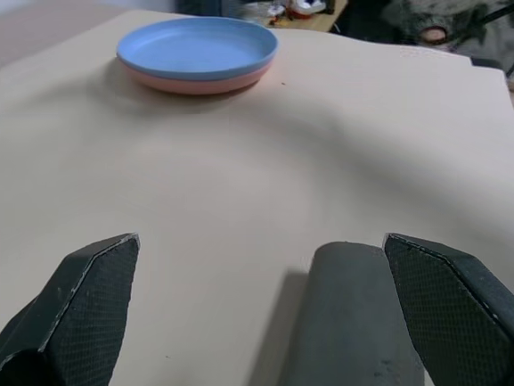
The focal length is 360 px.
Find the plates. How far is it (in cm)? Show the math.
Location: (198, 55)
Edges: (118, 49), (276, 49)
Span in pixels = 276 − 118 = 158 px
Actual span ≈ 19.8 cm
Depth = focal length × actual span / span in pixels = 360 × 19.8 / 158 = 45.1 cm
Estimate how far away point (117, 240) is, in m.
0.09
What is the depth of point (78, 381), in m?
0.06
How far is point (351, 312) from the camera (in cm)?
16.8
